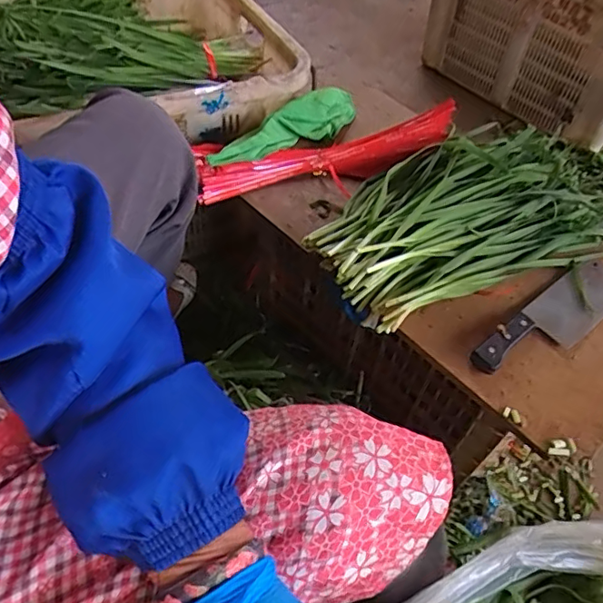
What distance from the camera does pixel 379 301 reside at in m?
0.592

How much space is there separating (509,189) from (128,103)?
453 mm

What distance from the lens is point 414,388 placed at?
2.307ft

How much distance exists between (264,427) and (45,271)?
17.5 centimetres

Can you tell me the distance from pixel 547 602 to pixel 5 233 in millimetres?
476

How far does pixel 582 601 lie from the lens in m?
0.438

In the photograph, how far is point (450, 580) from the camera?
405mm

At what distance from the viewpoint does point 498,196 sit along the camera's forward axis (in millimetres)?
659

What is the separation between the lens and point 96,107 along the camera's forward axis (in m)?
0.531

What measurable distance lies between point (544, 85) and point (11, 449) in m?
1.341

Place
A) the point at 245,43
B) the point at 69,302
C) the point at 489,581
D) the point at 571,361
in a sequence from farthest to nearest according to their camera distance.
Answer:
the point at 245,43, the point at 571,361, the point at 489,581, the point at 69,302

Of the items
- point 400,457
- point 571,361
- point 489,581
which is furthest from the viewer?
point 571,361

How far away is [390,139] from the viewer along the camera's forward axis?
0.761 m

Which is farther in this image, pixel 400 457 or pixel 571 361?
pixel 571 361

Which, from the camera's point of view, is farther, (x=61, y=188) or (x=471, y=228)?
(x=471, y=228)

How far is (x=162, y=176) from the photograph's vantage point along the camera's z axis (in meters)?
0.563

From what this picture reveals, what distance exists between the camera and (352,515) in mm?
335

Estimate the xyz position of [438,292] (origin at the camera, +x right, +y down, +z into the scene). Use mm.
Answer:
(151, -9, 592)

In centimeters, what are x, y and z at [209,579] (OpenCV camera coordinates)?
(-4.9, 14.8, 28.3)

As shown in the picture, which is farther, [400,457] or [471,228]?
[471,228]

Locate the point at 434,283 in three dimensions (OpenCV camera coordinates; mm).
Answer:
(149, -20, 599)

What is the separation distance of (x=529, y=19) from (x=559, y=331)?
3.233ft

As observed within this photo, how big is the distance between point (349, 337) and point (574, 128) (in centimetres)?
93.4
